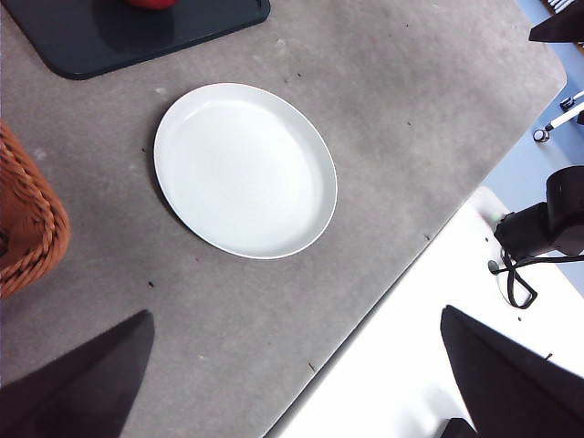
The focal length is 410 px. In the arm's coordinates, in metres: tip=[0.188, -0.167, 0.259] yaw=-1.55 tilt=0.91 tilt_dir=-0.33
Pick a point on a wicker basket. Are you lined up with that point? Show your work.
Wicker basket: pixel (35, 233)
Spot straight below the gripper: (177, 392)
Error right in the picture ~ -0.109 m
Error up in the picture ~ 0.086 m
Picture right, in the arm's axes = (cos(yaw), sin(yaw)) = (cos(-1.55), sin(-1.55)) = (0.021, -1.000)
Picture up, in the arm's axes = (-sin(yaw), cos(yaw)) = (1.000, 0.021)
Move = error right * picture right + error up * picture up = -0.109 * (0.021, -1.000) + 0.086 * (1.000, 0.021) = (0.084, 0.111) m
New position = tip + move = (0.188, -0.167) + (0.084, 0.111) = (0.272, -0.056) m
Distance to move = sqrt(0.084**2 + 0.111**2) = 0.139 m
Lined up (within 0.02 m)? 0.139 >= 0.02, so no
